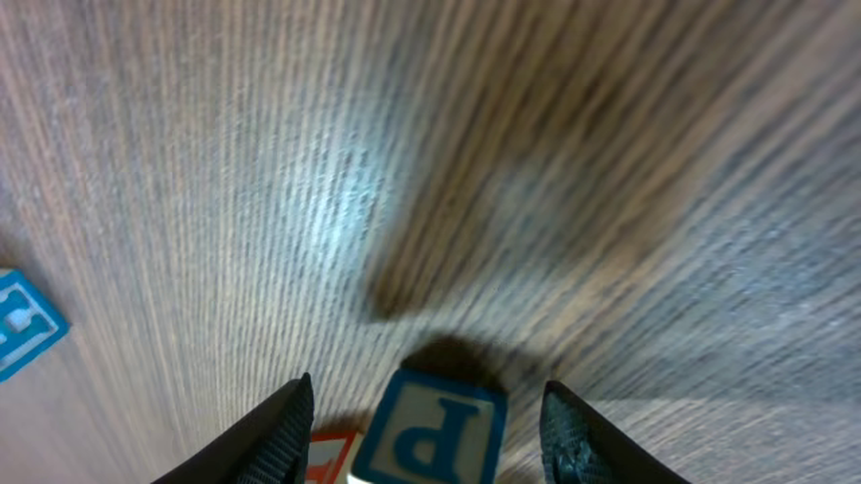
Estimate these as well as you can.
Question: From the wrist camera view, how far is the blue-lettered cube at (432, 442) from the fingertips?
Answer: 1.0 centimeters

